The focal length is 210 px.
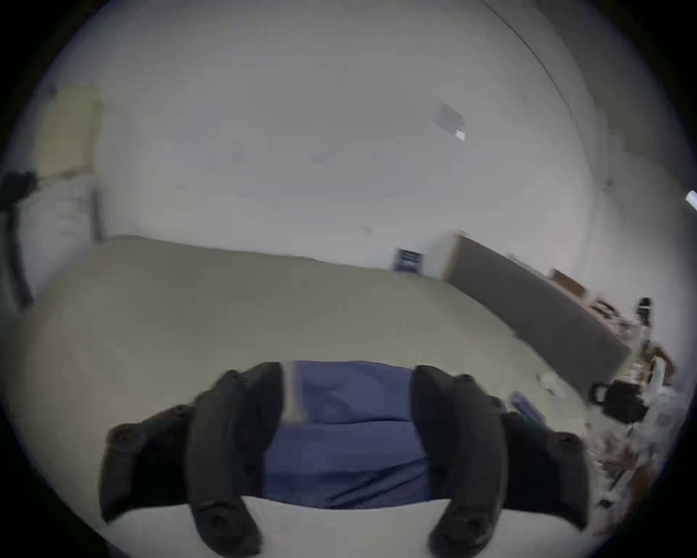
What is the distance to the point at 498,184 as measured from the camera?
1141 mm

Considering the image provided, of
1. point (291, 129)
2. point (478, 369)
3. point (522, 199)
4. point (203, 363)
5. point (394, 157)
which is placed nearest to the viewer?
point (203, 363)

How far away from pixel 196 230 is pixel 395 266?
1103 mm

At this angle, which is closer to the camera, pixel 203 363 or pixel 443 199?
pixel 203 363

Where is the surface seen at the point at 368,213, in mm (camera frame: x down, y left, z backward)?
(-341, -99, -1020)

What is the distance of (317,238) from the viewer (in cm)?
100.5

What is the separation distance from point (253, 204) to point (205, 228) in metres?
0.269

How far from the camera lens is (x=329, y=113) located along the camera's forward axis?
2.412 ft

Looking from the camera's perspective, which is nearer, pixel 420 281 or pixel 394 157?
pixel 394 157

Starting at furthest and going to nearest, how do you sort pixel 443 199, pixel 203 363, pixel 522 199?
pixel 522 199
pixel 443 199
pixel 203 363

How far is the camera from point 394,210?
3.446 feet

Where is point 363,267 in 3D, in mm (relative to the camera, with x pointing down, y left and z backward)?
(-68, -77, -1094)

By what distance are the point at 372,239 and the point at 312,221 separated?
13.18 inches

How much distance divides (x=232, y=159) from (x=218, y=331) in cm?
75.3

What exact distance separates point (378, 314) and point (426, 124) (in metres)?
1.022

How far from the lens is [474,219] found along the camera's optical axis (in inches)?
48.02

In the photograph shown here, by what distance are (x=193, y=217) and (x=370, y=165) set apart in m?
0.894

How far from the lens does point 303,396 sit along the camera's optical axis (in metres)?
0.340

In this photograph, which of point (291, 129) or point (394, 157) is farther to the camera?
point (394, 157)

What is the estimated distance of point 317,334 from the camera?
513mm

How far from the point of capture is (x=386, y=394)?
39.4 cm

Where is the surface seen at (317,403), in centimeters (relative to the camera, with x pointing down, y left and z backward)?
(22.8, 5.9, -33.6)

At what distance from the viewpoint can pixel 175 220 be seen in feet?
2.440
